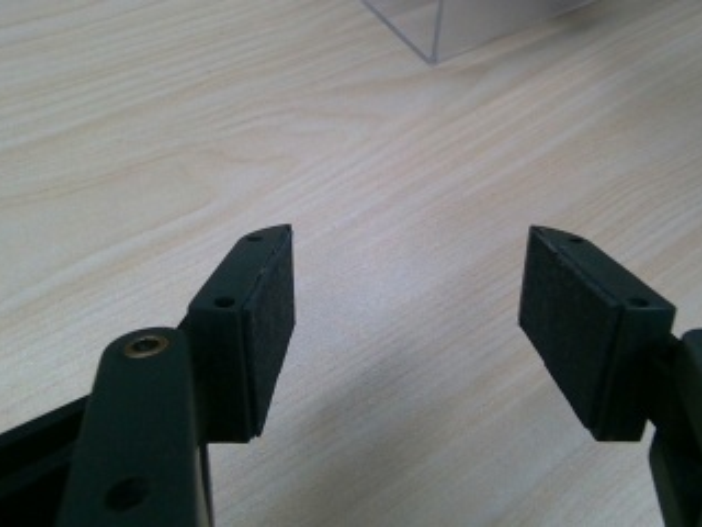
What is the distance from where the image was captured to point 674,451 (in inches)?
2.66

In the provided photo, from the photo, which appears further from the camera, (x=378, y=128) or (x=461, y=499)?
(x=378, y=128)

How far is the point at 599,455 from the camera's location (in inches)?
4.74

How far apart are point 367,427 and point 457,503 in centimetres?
2.9

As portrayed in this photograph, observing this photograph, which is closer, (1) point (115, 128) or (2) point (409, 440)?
(2) point (409, 440)

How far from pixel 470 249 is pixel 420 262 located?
18mm

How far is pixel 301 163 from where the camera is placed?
0.570 feet

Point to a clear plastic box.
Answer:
(463, 29)

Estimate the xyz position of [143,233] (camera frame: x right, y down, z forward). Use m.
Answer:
(-0.067, -0.010, 0.158)

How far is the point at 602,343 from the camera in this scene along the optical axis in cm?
7.6

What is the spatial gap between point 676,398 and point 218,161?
0.154 m

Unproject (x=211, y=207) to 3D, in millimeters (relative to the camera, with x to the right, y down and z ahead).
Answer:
(-47, -19, 163)

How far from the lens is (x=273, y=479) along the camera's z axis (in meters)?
0.119

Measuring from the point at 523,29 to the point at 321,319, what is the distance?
0.166 meters

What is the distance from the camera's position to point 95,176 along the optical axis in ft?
0.560

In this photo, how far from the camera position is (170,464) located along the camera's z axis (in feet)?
0.177

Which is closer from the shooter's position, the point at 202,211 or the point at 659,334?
the point at 659,334

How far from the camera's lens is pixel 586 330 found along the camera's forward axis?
80 mm
